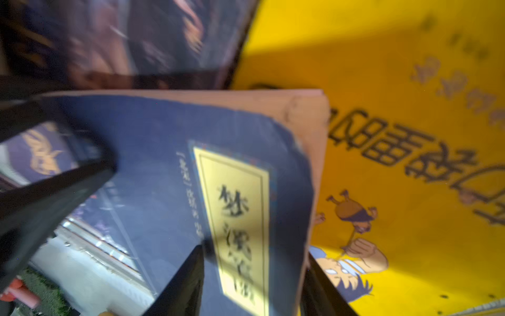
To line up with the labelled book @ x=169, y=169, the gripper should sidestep left.
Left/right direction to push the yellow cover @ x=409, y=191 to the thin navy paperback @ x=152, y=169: left.
